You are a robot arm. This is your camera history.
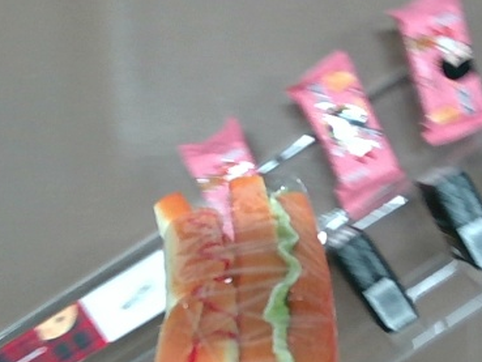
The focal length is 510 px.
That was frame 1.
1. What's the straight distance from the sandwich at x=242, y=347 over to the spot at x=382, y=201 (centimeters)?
approx. 38.1 centimeters
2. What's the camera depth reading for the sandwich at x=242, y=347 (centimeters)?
approx. 11.0 centimeters
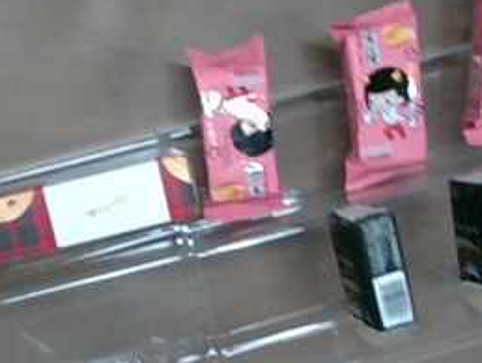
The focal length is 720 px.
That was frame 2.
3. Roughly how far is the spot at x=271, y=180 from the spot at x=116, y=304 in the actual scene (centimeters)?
approx. 15.8 centimeters
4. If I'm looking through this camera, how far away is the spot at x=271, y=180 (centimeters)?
approx. 51.8 centimeters
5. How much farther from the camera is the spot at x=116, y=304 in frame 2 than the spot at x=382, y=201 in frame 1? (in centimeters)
9.2 centimeters
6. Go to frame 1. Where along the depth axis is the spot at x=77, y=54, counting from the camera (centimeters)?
approx. 50.0 centimeters
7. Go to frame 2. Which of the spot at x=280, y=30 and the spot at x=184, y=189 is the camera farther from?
the spot at x=280, y=30
